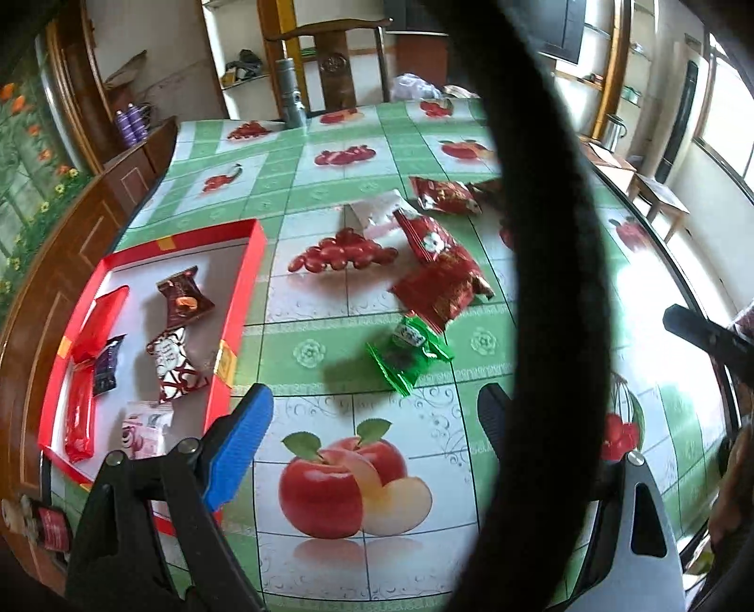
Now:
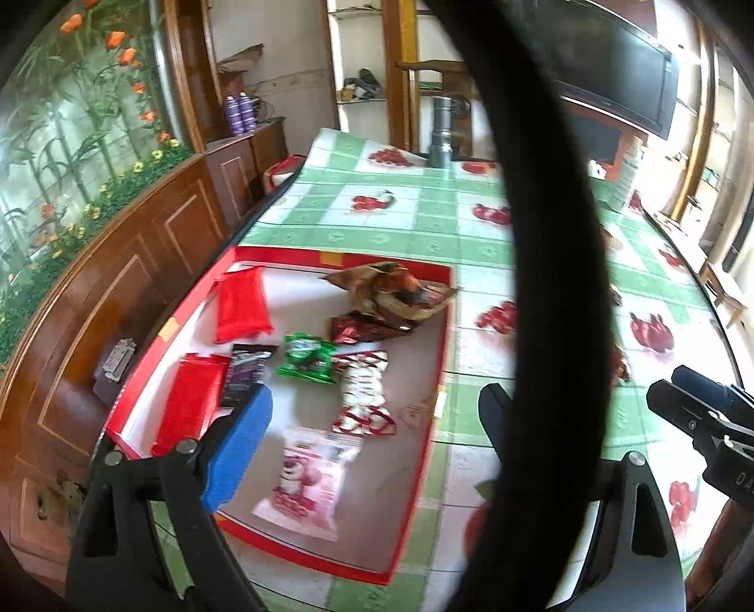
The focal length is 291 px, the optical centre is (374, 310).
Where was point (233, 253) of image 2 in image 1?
[103, 265]
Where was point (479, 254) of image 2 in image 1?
[309, 200]
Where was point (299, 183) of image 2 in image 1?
[166, 181]
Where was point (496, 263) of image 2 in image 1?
[325, 204]
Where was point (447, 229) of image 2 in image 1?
[283, 184]
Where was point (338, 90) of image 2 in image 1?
[220, 77]
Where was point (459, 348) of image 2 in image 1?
[268, 298]
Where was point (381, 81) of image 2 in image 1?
[262, 58]
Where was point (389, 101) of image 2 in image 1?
[272, 75]
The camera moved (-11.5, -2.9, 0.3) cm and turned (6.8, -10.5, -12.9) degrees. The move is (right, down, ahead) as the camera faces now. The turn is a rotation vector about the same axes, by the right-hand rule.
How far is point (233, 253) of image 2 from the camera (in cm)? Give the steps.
Same point in image 1: (103, 265)
Lens distortion: too large to triangulate
Depth: about 32.0 cm
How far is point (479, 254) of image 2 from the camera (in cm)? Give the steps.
Same point in image 1: (309, 200)
Lens distortion: too large to triangulate
Depth: about 32.4 cm
